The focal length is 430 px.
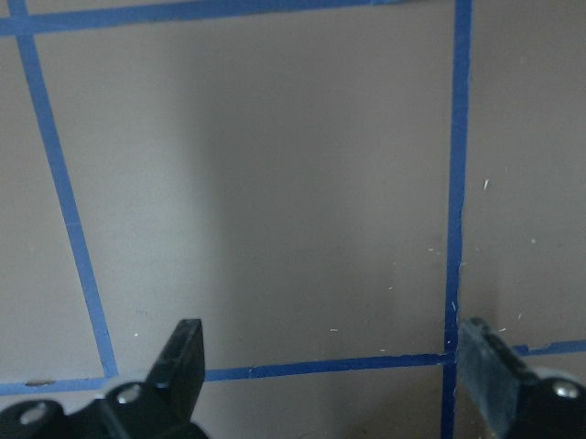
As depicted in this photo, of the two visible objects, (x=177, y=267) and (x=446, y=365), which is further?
(x=446, y=365)

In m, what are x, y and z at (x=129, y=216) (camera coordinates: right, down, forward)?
(-0.106, -0.001, 0.267)

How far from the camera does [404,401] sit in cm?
31.2

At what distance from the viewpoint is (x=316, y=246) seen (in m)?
0.275

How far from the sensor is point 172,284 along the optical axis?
0.924 ft

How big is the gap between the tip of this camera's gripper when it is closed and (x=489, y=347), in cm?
5.8

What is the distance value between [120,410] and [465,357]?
0.101 metres

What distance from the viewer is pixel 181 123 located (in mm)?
251

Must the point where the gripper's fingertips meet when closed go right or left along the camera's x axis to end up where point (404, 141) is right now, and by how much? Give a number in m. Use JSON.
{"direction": "right", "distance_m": 0.051}

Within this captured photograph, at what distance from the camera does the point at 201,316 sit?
0.948ft

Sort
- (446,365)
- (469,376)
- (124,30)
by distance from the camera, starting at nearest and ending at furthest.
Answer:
(469,376)
(124,30)
(446,365)

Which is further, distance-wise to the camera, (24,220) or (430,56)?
(24,220)

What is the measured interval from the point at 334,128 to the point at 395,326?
14.1 centimetres

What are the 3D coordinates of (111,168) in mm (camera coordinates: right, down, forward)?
(-114, -30, 258)

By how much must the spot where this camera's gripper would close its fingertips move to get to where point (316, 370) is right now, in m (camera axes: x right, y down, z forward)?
(0.000, 0.069, 0.144)

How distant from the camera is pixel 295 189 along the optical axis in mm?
264

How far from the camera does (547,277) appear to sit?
0.932 ft

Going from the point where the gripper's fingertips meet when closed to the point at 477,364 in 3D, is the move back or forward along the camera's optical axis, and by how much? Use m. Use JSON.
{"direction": "back", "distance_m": 0.033}

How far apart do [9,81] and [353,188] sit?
208 millimetres

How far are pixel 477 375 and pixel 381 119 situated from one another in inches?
6.45

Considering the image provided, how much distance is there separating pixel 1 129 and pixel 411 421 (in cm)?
33.5

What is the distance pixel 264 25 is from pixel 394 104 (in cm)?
8.6

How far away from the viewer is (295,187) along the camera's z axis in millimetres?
263

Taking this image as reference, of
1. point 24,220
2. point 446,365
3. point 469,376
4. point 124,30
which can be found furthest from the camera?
point 446,365

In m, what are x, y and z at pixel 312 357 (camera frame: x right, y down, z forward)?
(0.009, 0.097, 0.300)

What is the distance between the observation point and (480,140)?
25.6 cm
